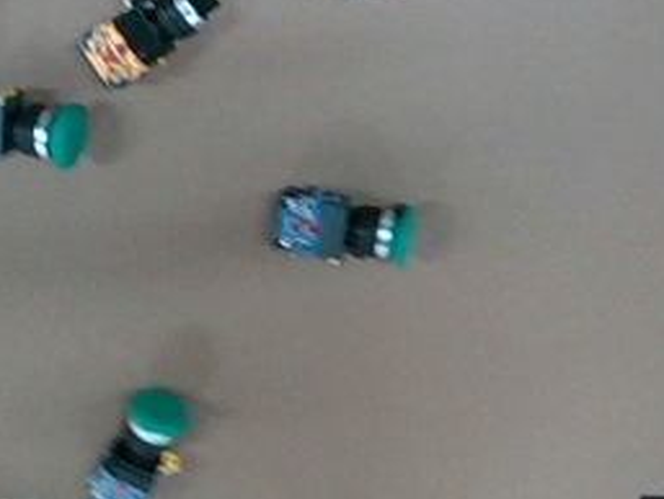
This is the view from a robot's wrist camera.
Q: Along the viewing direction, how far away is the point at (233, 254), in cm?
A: 61.4 cm.
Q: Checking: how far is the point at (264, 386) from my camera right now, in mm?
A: It's about 642 mm away.
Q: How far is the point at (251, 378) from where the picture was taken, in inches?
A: Roughly 25.2 in from the viewpoint.
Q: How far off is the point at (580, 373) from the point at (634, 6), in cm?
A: ~22.8 cm
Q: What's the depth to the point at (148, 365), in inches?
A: About 25.3 in from the camera.
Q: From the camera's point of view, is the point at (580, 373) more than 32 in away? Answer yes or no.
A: no
